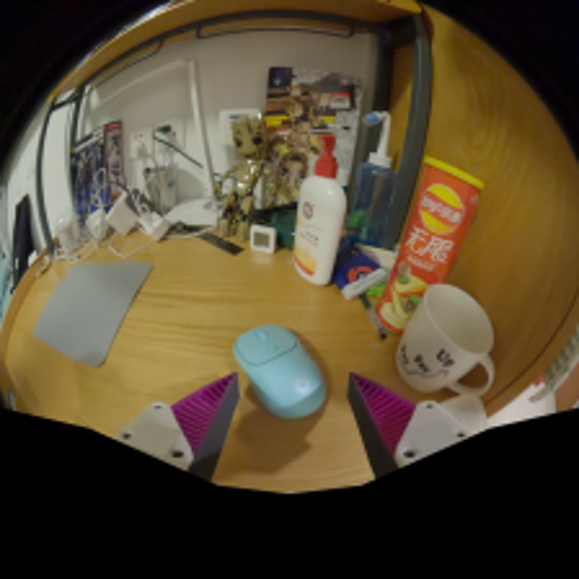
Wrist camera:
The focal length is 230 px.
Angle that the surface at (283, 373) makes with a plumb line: 83 degrees
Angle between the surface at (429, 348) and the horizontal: 89 degrees
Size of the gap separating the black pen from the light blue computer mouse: 10.7 cm
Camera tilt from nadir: 49 degrees
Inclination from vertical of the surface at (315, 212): 1 degree
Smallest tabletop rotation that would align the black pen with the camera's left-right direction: 78 degrees
